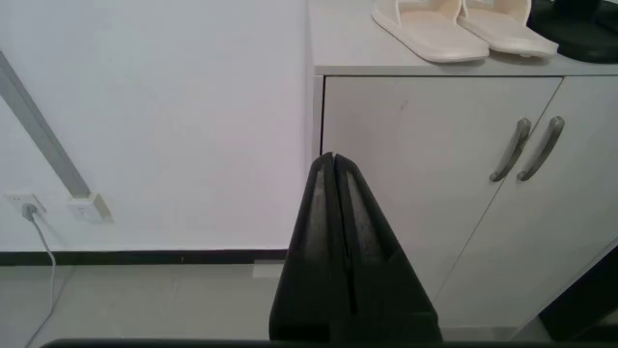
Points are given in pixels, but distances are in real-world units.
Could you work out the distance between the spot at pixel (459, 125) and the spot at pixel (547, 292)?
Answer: 41.9 centimeters
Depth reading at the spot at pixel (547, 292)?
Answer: 51.3 centimeters
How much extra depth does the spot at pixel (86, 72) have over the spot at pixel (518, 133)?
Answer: 17.9 centimeters
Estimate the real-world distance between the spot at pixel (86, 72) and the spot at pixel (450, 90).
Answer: 51.3 centimeters
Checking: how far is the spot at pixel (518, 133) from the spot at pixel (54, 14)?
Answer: 59.4 centimeters
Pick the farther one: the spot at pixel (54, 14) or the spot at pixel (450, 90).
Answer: The spot at pixel (54, 14)
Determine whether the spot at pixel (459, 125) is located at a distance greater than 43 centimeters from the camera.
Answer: No
